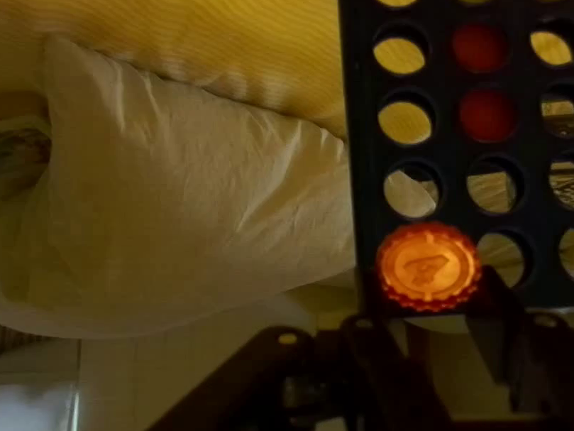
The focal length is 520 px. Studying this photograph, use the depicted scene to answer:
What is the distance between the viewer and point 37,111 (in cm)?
50.8

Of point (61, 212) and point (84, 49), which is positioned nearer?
point (84, 49)

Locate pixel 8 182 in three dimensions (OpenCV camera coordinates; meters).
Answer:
(-0.325, -0.038, 0.646)

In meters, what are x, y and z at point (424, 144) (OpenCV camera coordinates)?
(0.058, -0.030, 0.215)

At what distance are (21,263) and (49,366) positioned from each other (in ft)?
2.593

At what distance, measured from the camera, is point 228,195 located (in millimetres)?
486

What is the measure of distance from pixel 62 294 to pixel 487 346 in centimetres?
46.4

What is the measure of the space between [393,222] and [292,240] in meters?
0.337

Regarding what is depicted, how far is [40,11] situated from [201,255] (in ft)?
0.765

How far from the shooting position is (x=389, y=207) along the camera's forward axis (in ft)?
0.690

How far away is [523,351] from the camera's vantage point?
11.3 cm

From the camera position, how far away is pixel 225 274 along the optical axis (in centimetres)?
53.6

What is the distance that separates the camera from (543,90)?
0.216 m

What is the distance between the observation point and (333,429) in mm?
1677

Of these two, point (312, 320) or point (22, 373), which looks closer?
point (22, 373)

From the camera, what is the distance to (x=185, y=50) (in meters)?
0.438

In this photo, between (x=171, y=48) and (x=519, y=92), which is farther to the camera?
(x=171, y=48)
